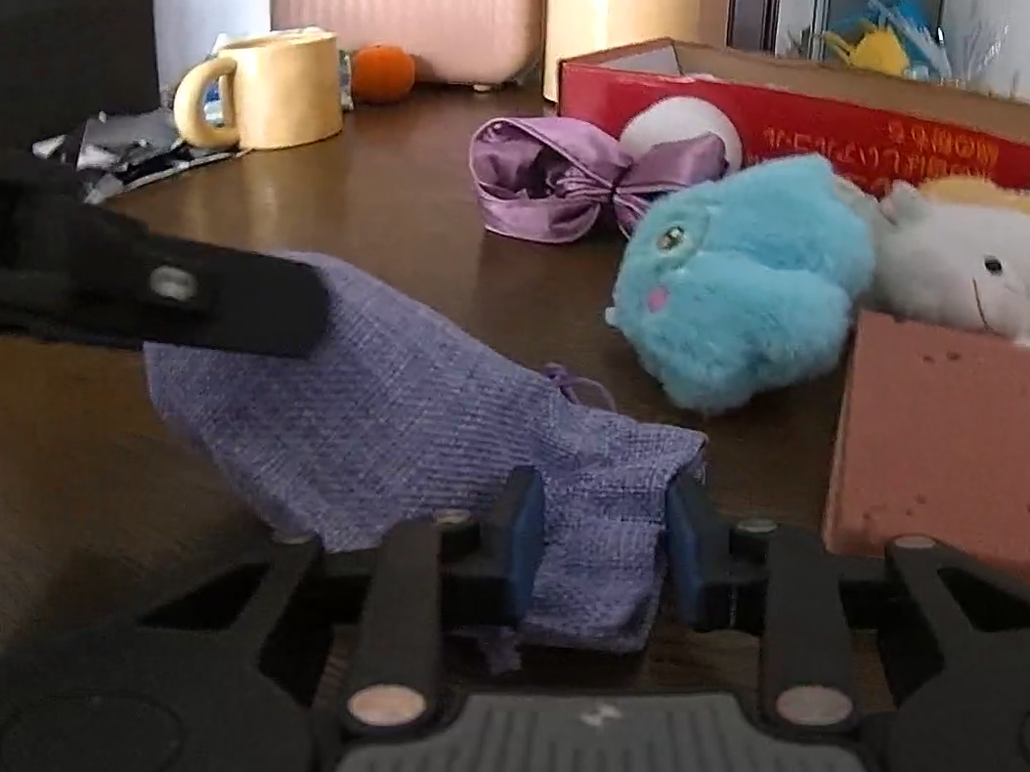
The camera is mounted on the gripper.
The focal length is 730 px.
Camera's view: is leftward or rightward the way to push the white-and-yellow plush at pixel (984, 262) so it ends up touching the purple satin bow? leftward
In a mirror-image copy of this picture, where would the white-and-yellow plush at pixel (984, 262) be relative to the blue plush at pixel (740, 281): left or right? left
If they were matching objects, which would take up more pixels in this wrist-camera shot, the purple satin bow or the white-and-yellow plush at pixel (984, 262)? the white-and-yellow plush
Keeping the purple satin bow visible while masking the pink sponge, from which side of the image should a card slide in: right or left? right
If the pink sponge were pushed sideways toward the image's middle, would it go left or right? left
